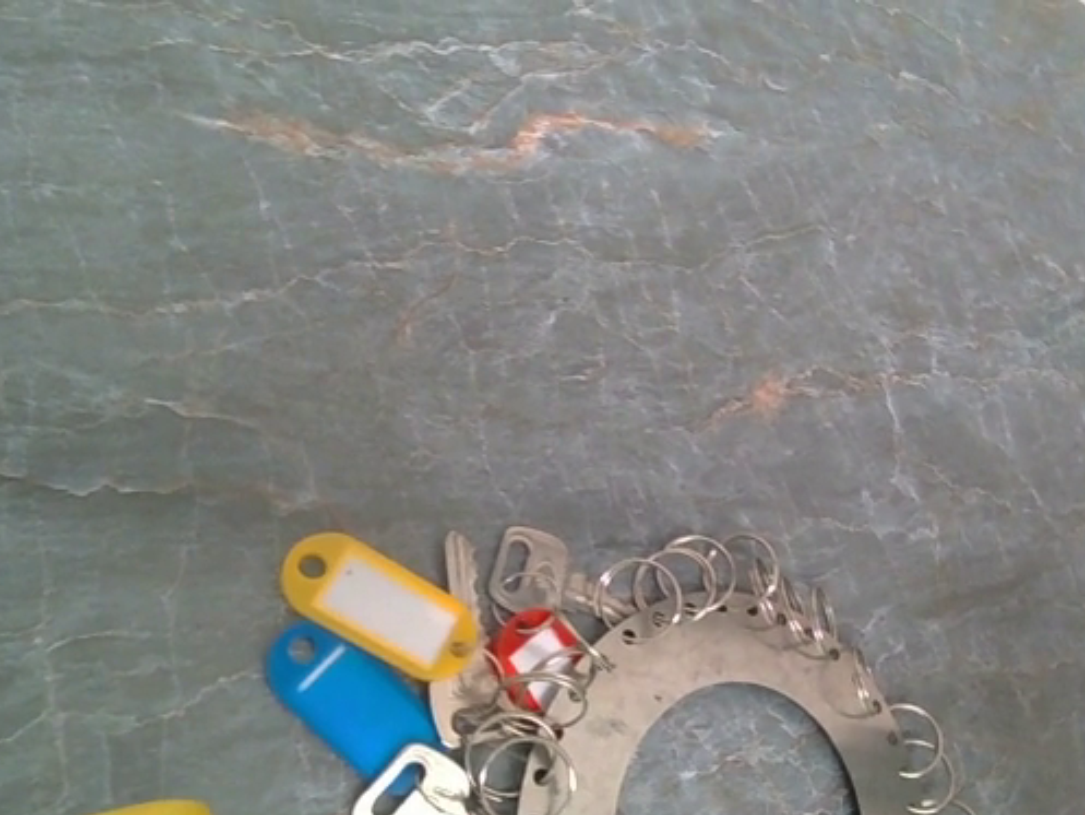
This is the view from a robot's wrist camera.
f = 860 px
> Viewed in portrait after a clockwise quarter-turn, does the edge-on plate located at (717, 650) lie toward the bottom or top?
Bottom.
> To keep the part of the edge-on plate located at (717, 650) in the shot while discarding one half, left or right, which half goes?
Left.
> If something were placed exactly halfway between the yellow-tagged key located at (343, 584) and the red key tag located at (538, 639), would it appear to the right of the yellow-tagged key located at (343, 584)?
Yes.
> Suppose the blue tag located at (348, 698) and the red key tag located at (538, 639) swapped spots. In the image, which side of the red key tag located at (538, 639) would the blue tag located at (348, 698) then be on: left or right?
Right.
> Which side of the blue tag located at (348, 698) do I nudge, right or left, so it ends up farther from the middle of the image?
Right.
